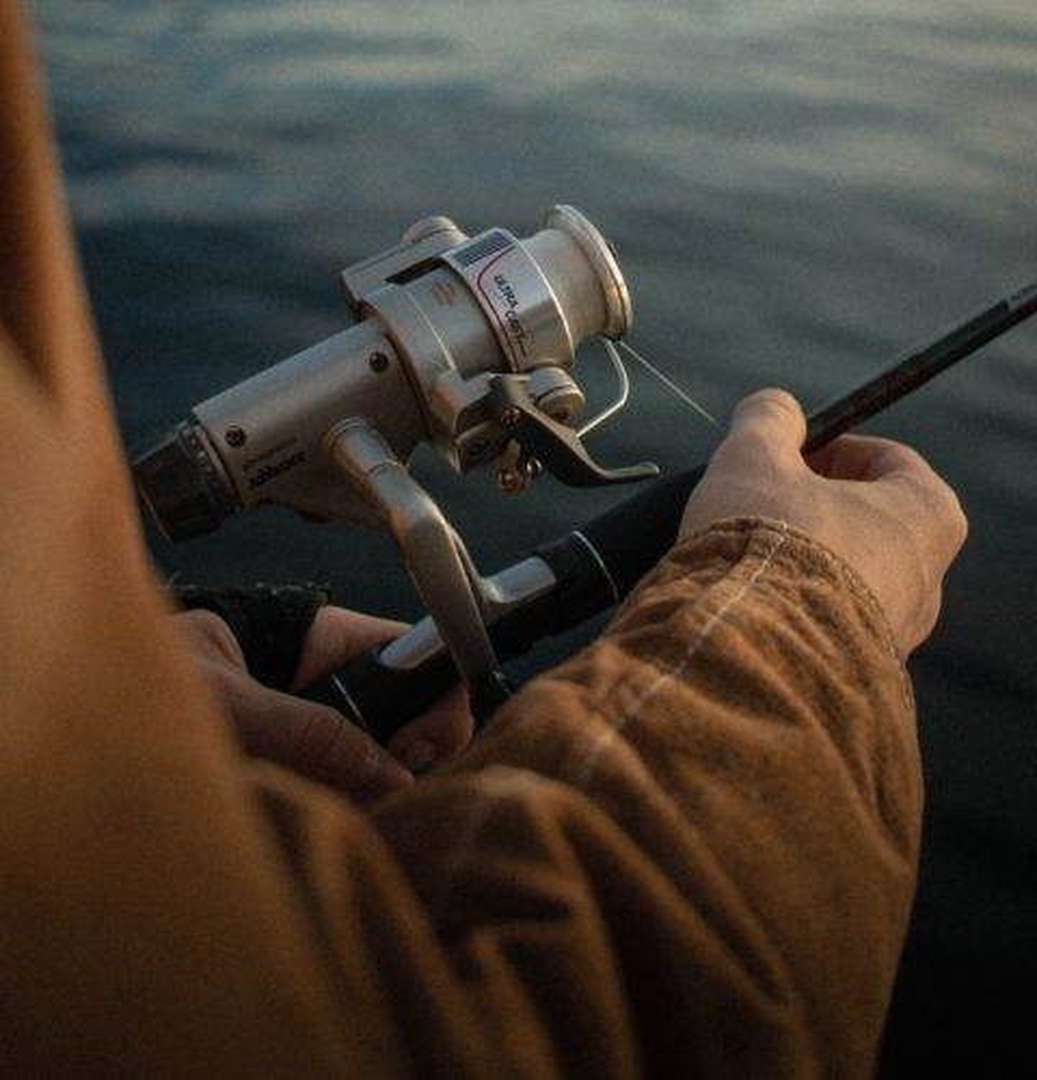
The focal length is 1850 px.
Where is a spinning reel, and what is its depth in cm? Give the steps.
Pixel: (407, 392)
Edge pixels: (173, 538), (623, 279)
Apparent size = sqrt((623 - 173)^2 + (538 - 279)^2) = 519 px
True size ≈ 13.5 cm
Depth = focal length * true size / apparent size = 1850 * 13.5 / 519 = 48.1 cm
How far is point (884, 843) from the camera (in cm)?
34.9
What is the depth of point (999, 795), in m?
0.629
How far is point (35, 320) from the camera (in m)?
0.243
